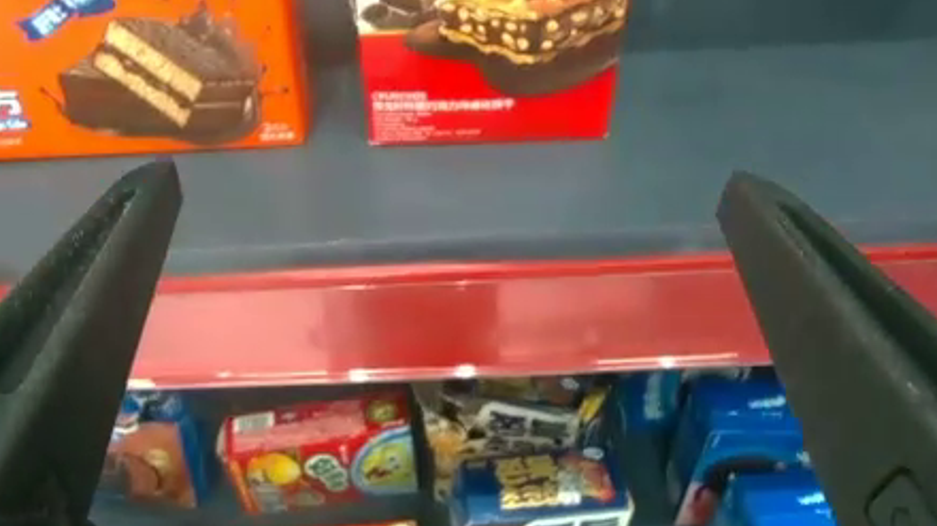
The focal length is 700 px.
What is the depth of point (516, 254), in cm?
24.8
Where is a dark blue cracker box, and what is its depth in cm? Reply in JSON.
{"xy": [537, 501], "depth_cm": 44.3}
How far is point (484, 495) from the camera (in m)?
0.448
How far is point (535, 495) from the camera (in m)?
0.446
